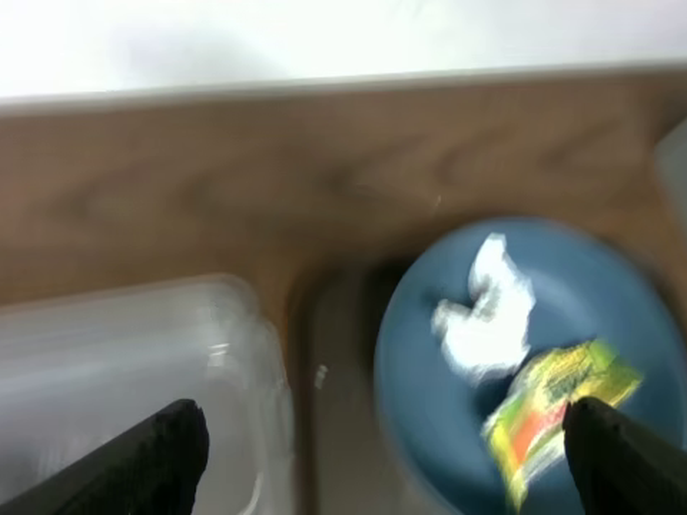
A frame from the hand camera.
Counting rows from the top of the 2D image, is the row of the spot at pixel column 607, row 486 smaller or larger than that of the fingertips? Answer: Larger
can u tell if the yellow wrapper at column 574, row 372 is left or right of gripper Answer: Right
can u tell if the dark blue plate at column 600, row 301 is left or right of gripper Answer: Right
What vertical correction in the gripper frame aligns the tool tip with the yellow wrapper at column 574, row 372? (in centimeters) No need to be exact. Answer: 14 cm down
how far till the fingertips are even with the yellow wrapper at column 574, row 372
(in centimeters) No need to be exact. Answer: 19 cm
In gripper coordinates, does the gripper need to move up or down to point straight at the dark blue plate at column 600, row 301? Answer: Down
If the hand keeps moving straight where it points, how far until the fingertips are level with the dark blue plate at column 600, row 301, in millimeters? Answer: 217 mm
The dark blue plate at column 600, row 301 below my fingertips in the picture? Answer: No
